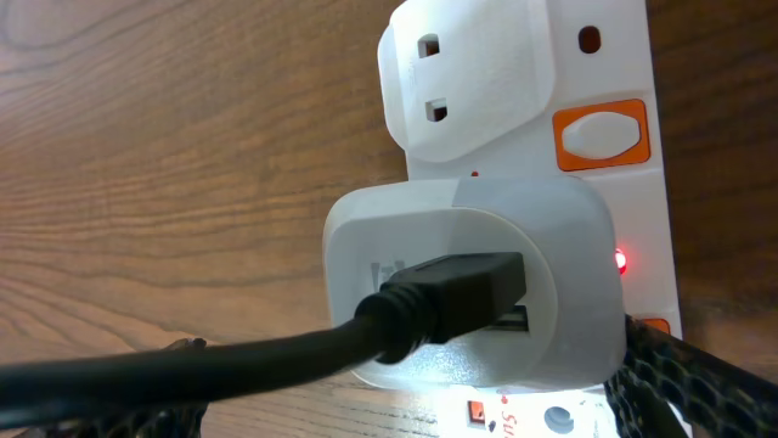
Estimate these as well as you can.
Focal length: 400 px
<question>what in-plane offset gets the end effector aligned with the white adapter near (486, 231) in the wrist cam view
Answer in inches. Just the number. Count right and up as positive.</question>
<answer>0.8, 1.5</answer>
<question>In gripper-forward terms, how far away is the orange switch near (602, 135) from the tips (inches)? Just the number.</question>
<answer>0.9</answer>
<question>Fingertips: closer than 5 inches to the socket near (620, 73)?</question>
<answer>yes</answer>
<question>What's the left-right and up-down distance between where the gripper is pointing and the orange switch near (602, 135) (inches)? Just the number. Positive means right and up.</question>
<answer>2.1, 2.0</answer>
<question>Depth of the white adapter near (486, 231) from the viewer (inches)? Just the number.</question>
<answer>3.0</answer>
